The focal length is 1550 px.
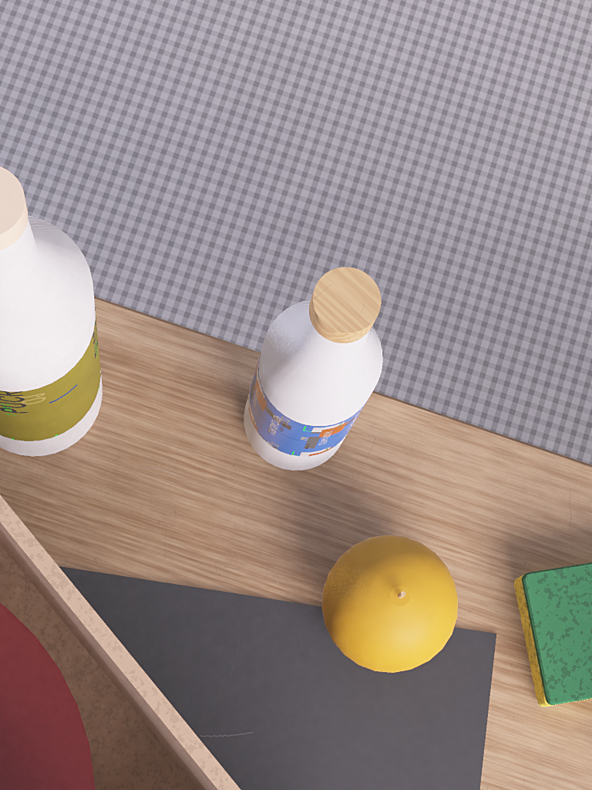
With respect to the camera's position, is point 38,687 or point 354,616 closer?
point 38,687

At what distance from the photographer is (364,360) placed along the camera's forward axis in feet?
2.414

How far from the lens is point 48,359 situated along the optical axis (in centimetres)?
70.0

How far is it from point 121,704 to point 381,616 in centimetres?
15.5

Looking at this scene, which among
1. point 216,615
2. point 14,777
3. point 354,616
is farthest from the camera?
point 216,615

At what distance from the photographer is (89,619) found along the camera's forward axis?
2.101ft

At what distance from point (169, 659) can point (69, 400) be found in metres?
0.165

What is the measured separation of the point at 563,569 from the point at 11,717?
1.058ft

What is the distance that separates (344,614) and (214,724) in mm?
102

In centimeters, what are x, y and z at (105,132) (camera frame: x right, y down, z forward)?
(-19.7, -27.2, 160.3)

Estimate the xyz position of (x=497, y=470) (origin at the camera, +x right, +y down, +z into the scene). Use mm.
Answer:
(117, 44, 903)

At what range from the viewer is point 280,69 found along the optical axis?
5.379ft

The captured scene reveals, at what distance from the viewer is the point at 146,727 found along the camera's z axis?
84.4 cm

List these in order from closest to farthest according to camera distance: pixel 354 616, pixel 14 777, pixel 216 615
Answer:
1. pixel 14 777
2. pixel 354 616
3. pixel 216 615

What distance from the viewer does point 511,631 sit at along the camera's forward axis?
0.881 m

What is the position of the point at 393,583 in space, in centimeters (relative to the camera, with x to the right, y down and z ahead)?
(5.1, 9.9, 81.1)

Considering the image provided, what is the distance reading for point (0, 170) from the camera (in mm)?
600

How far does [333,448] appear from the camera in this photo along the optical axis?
86.1 cm

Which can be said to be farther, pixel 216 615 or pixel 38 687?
pixel 216 615

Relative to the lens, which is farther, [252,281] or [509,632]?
[252,281]

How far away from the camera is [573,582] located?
0.865 meters

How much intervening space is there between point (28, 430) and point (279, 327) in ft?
0.508

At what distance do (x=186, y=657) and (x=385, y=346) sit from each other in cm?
76.0
